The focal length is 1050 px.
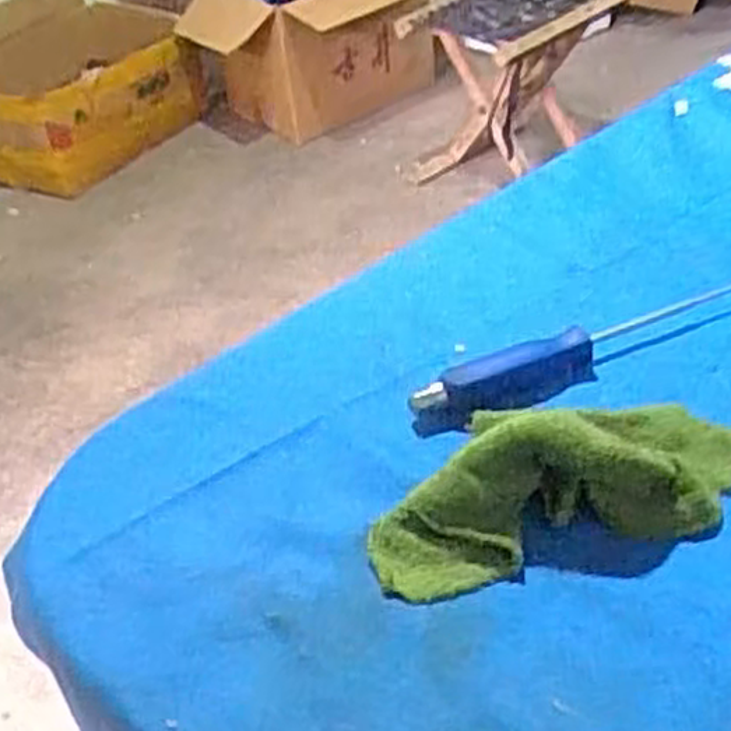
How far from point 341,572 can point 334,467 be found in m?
0.06

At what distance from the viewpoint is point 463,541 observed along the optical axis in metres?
0.41

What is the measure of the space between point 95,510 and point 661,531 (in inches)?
9.46

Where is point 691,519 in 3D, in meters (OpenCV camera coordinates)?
(0.128, 0.061, 0.411)

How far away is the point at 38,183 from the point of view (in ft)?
6.91

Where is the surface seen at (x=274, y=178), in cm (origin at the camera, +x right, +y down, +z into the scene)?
(-17.5, -36.1, 205.2)

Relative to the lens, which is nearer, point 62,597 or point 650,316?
point 62,597

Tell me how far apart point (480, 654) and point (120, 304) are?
1.50 m

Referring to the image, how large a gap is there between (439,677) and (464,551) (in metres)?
0.06

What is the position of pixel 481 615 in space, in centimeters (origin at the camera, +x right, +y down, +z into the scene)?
(4.4, 9.4, 39.4)

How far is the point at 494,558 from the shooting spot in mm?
410

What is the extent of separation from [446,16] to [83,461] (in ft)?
5.49

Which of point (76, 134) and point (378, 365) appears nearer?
point (378, 365)

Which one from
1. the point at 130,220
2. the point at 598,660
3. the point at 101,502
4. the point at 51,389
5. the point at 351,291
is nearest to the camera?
the point at 598,660

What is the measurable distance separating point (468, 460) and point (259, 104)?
1908 mm

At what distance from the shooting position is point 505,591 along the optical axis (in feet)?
1.31

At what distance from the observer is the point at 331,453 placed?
47.5cm

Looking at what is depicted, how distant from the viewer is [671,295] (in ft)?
1.75

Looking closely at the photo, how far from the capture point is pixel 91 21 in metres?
2.33

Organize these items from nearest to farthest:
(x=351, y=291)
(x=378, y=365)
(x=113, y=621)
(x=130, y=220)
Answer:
(x=113, y=621), (x=378, y=365), (x=351, y=291), (x=130, y=220)

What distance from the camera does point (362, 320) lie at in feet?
1.79

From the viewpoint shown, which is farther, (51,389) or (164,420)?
(51,389)

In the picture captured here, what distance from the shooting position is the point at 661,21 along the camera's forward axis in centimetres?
250.3
